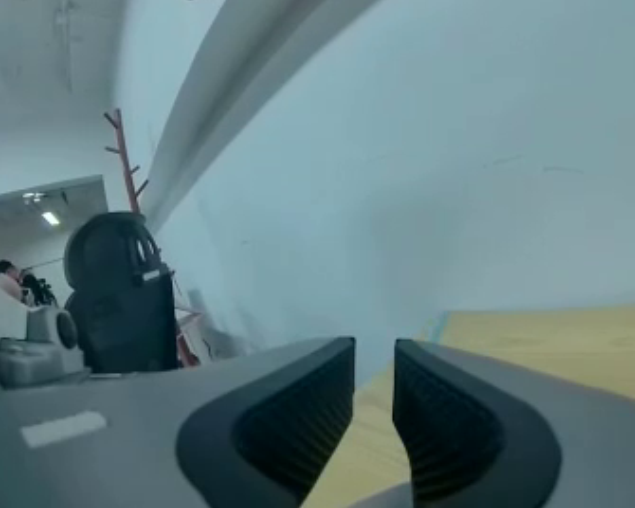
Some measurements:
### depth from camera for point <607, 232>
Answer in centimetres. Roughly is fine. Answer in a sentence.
The range from the camera to point <607, 232> is 25 centimetres.

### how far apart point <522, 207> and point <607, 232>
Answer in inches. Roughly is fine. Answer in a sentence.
The segment joining point <522, 207> and point <607, 232> has a length of 5 inches.

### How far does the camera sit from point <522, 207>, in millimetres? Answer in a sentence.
The camera sees point <522, 207> at a depth of 329 millimetres.

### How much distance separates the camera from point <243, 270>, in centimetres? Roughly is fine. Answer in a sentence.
From the lens, point <243, 270> is about 112 centimetres away.

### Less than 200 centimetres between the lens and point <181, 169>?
Yes.

